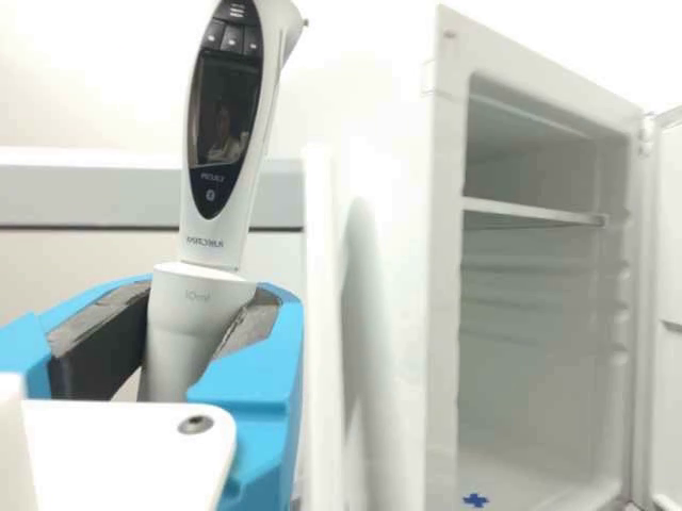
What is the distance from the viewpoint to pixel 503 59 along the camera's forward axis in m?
0.328

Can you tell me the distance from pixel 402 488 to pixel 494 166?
40.9 centimetres

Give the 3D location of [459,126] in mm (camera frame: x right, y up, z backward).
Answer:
(75, 84, -304)

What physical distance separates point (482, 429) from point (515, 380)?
8.7 centimetres

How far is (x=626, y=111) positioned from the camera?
1.496ft

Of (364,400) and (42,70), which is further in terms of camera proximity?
(42,70)

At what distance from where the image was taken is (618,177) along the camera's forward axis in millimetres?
479

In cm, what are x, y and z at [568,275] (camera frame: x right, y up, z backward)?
(24.8, -2.2, -52.1)

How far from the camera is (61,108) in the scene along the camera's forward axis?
3.204 feet

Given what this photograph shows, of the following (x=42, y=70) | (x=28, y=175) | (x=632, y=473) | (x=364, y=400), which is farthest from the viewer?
(x=42, y=70)

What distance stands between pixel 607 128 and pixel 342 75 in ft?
0.879

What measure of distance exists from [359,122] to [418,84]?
6.1 centimetres

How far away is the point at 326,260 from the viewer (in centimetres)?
29.9

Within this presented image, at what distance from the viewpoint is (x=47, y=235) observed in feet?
2.505

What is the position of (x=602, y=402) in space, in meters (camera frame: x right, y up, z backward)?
(0.272, -0.157, -0.496)

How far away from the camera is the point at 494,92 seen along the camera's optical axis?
34.6 centimetres

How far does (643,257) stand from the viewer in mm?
466

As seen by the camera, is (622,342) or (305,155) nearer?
(305,155)

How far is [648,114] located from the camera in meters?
0.468

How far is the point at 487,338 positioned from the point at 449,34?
413 millimetres

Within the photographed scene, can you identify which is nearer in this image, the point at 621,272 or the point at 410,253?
the point at 410,253

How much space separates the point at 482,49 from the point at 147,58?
89.7cm

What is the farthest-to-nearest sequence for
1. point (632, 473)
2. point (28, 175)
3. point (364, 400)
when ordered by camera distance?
point (632, 473)
point (364, 400)
point (28, 175)
